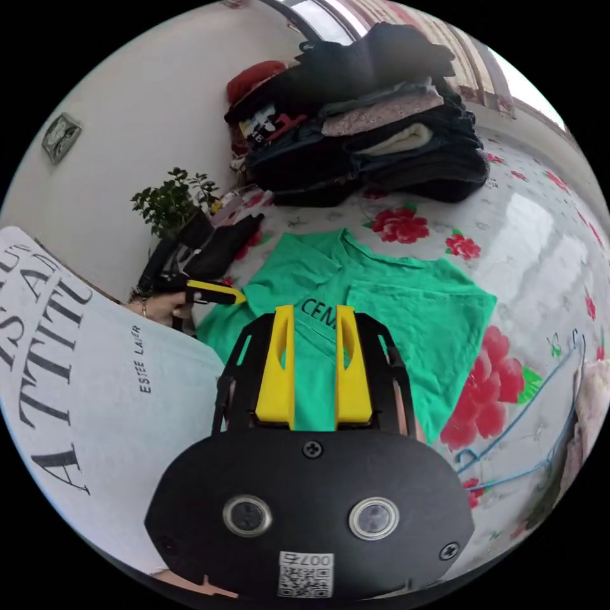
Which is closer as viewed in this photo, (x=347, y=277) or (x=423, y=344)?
(x=423, y=344)

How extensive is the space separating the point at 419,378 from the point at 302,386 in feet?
0.626

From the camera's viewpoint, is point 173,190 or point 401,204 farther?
point 173,190

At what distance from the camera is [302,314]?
36.9 cm

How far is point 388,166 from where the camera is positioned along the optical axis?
372 mm

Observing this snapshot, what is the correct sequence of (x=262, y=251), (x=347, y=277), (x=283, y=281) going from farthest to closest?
(x=262, y=251)
(x=283, y=281)
(x=347, y=277)

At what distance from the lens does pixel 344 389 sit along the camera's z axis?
2.62 inches

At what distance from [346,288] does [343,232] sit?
6.56 inches

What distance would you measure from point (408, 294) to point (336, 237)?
224 millimetres

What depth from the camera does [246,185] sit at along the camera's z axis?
3.290 ft

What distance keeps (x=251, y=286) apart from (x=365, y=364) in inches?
16.05

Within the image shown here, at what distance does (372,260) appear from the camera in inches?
14.07

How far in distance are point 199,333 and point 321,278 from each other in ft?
1.198

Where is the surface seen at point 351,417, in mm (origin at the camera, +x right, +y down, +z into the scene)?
(17, 39, 57)

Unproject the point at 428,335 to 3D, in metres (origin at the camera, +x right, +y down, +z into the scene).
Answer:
(0.198, 0.039, 0.244)

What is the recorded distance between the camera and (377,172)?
0.407 m

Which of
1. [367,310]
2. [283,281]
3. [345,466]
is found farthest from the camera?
[283,281]

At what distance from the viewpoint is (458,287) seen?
251 mm

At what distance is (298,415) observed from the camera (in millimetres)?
264

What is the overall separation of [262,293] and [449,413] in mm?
439

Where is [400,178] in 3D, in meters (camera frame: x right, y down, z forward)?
(0.264, -0.363, 0.370)

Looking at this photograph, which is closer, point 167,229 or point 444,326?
point 444,326

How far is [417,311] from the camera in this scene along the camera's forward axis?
0.271m
